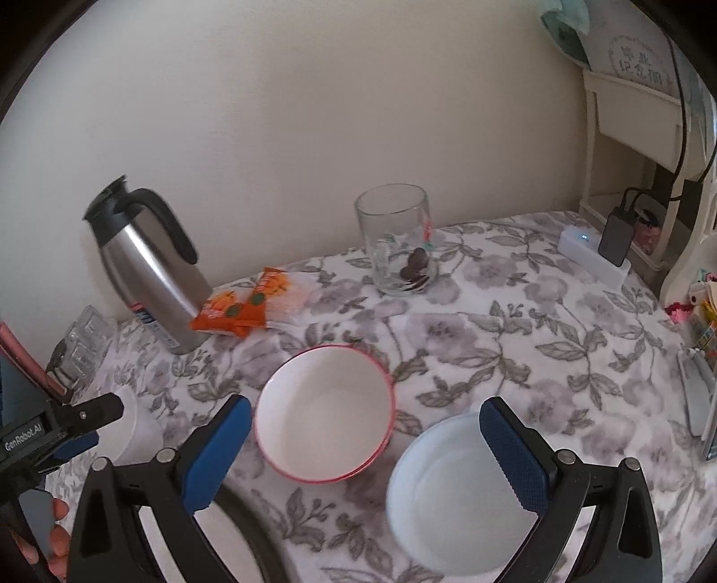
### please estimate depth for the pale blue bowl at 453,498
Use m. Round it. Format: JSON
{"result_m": 0.17}

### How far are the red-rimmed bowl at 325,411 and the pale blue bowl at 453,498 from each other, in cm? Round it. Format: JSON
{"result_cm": 14}

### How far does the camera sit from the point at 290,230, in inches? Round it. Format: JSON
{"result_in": 17}

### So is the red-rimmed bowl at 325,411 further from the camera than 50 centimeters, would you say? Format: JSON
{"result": false}

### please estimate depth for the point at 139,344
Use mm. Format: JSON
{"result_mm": 420}

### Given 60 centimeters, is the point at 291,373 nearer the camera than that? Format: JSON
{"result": true}

